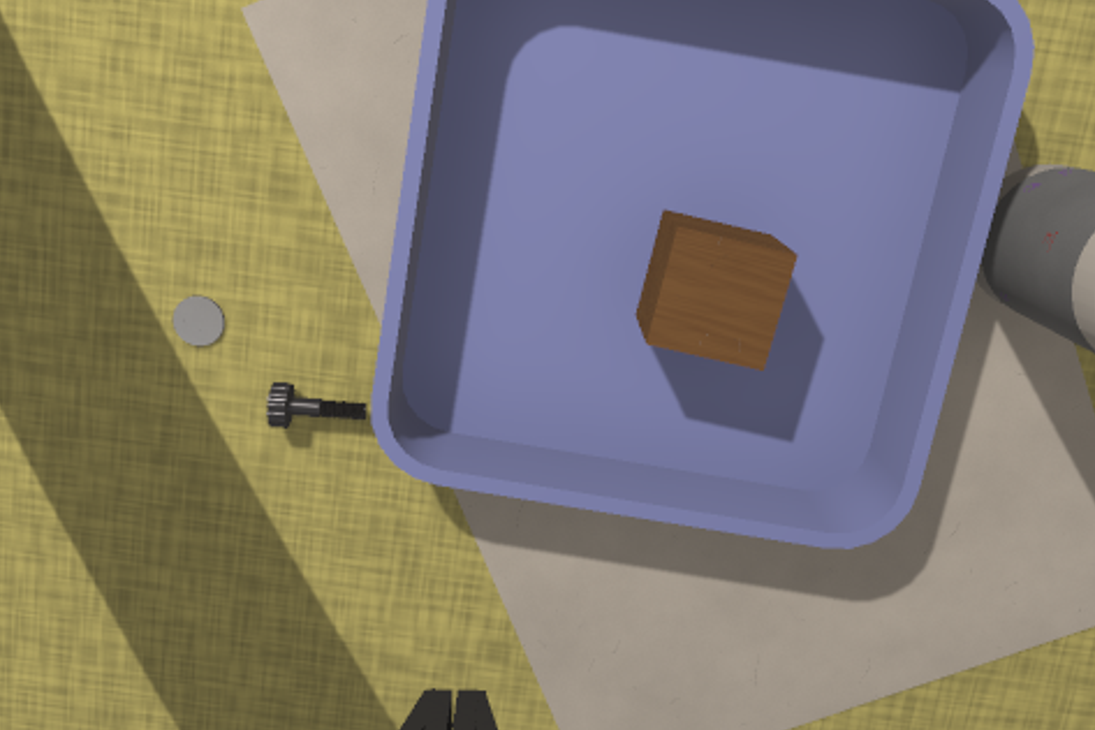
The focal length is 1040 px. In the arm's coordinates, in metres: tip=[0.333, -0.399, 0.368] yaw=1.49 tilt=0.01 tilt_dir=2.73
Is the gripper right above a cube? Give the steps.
Cube: pixel (714, 290)
Spot straight below the gripper: (514, 262)
Error right in the image ≈ 0.075 m
Error up in the image ≈ -0.001 m
Image right, in the arm's axes = (cos(yaw), sin(yaw)) = (cos(1.49), sin(1.49)) = (0.081, 0.997)
Image up, in the arm's axes = (-sin(yaw), cos(yaw)) = (-0.997, 0.081)
Move = error right × image right + error up × image up = 0.075 × (0.081, 0.997) + (-0.001) × (-0.997, 0.081) = (0.007, 0.075) m
Target = tip + move = (0.333, -0.399) + (0.007, 0.075) = (0.340, -0.324) m
Length of the move = √(0.007² + 0.075²) = 0.075 m
Lined up (within 0.02 m)? 0.075 ≥ 0.02, so no
